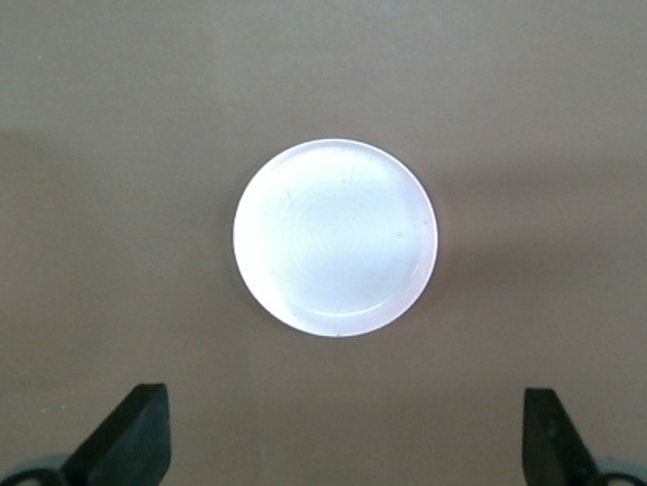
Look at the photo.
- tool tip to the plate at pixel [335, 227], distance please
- The plate at pixel [335, 227] sits 402 millimeters from the gripper's fingertips.
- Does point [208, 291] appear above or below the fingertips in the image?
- Point [208, 291] appears above the fingertips in the image.
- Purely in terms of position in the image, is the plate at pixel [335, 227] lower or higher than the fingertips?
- The plate at pixel [335, 227] is higher in the image.
